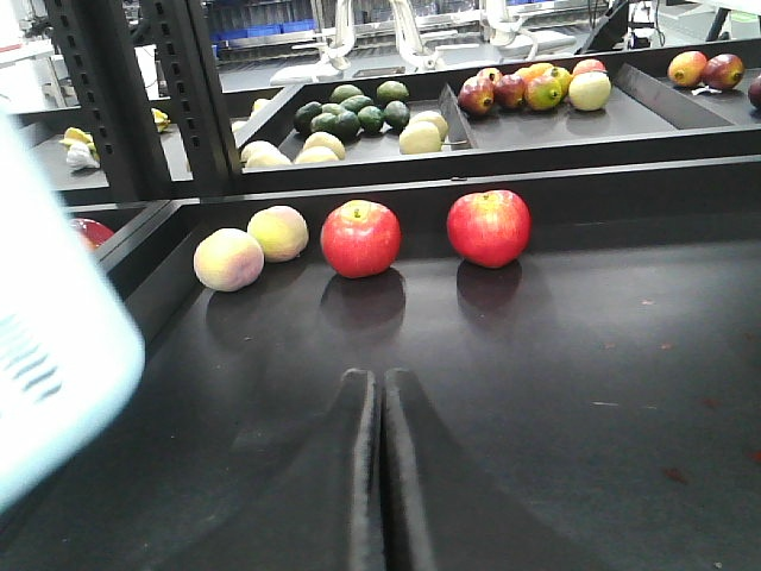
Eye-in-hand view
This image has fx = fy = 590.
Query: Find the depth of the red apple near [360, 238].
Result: It's roughly 68.2 cm from the lens.
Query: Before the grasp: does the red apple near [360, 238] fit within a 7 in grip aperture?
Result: yes
